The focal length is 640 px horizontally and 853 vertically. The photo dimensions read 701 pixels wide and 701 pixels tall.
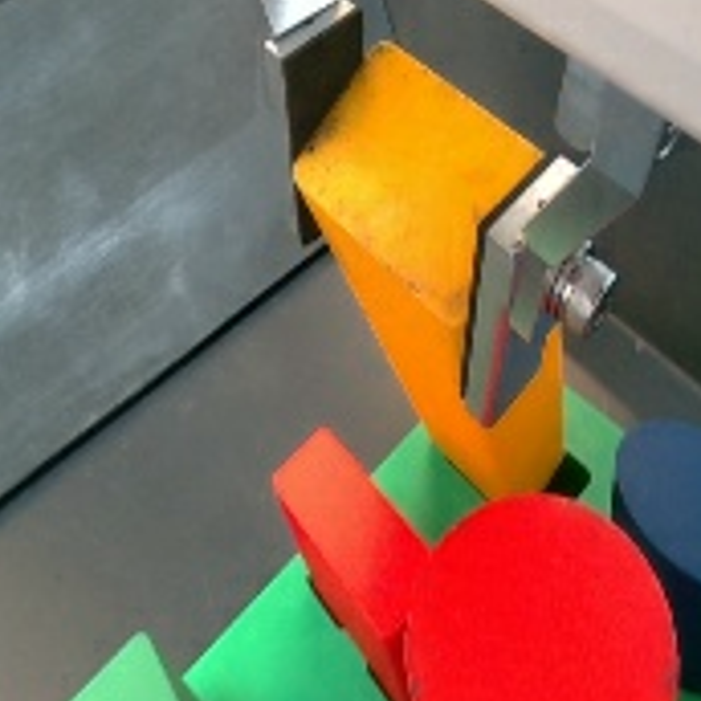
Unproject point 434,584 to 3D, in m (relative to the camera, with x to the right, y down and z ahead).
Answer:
(0.017, 0.035, 0.125)

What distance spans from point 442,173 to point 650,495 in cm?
10.2

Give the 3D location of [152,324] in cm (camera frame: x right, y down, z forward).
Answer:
(-12.6, -1.2, 41.2)

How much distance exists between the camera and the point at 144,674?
186 mm

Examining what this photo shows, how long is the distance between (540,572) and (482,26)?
0.332 metres

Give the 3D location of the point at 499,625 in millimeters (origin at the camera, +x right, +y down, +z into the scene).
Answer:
(28, 39, 118)

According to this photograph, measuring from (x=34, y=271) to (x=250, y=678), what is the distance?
0.266 m

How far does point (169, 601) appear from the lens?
1.060 feet

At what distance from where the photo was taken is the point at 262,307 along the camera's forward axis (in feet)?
1.405

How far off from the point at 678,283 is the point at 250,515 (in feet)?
0.782

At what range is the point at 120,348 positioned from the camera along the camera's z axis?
407 millimetres

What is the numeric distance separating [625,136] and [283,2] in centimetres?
7.2

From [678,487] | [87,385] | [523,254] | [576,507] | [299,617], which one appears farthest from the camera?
[87,385]

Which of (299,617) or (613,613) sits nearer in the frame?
(613,613)

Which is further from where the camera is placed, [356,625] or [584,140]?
[356,625]

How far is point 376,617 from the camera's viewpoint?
177 millimetres

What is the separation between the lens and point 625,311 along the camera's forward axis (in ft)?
1.139

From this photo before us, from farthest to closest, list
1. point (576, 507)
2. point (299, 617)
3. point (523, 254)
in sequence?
point (299, 617), point (576, 507), point (523, 254)

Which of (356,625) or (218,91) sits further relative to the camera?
(218,91)

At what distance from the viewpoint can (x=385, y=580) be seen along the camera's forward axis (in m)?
0.182

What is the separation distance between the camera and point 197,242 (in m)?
0.424

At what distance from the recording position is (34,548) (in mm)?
364

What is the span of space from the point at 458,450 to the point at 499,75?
0.237m
